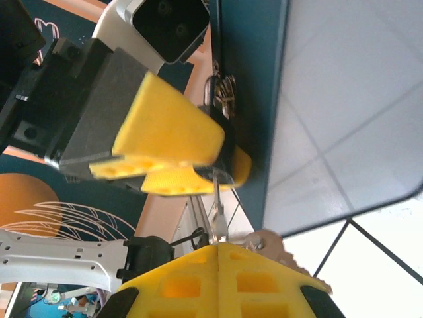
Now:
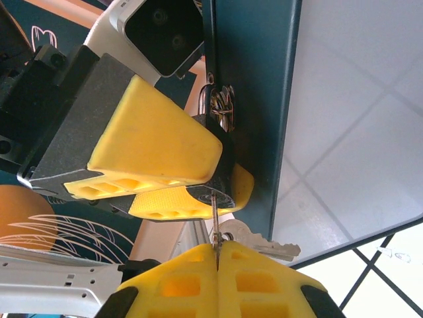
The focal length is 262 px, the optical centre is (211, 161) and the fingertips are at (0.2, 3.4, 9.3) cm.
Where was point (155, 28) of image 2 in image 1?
[160, 19]
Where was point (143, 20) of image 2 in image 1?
[149, 11]
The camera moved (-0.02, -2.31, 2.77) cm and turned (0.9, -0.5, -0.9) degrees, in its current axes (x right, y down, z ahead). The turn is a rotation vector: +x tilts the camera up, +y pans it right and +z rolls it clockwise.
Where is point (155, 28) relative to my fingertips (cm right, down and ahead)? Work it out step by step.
Match in image 1: (160, 19)
Lens distortion: too large to triangulate
Depth ~ 14.1 cm
Right of the camera = (x - centre x) * depth / focal length = (155 - 211) * 14.1 / 262 = -3.0 cm
Down from the camera = (y - centre y) * depth / focal length = (28 - 161) * 14.1 / 262 = -7.2 cm
Offset = (right, down, depth) - fingertips = (-3.0, -7.2, 14.1) - (0.2, 3.4, 9.3) = (-3.2, -10.6, 4.8) cm
Between the fingers? no
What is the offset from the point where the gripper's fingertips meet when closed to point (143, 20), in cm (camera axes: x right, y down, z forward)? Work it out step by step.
Match in image 1: (149, 11)
Lens distortion: small
Corrected for the turn = (149, 11) rotated by (-0.9, 0.5, 0.9) degrees = (154, 16)
Disparity in x = 154 - 143 = 11 px
Pixels from centre = 154 - 211 = -57 px
Depth = (focal length * move right - pixels from centre * move ahead) / disparity = (262 * (-0.02) - (-57) * 2.77) / 11 = (-5.24 - (-157.89)) / 11 = 152.65 / 11 = 13.9 cm
Right of the camera = (x - centre x) * depth / focal length = (143 - 211) * 13.9 / 262 = -3.6 cm
Down from the camera = (y - centre y) * depth / focal length = (20 - 161) * 13.9 / 262 = -7.5 cm
Offset = (right, down, depth) - fingertips = (-3.6, -7.5, 13.9) - (0.2, 3.4, 9.3) = (-3.8, -10.9, 4.6) cm
Between the fingers? no
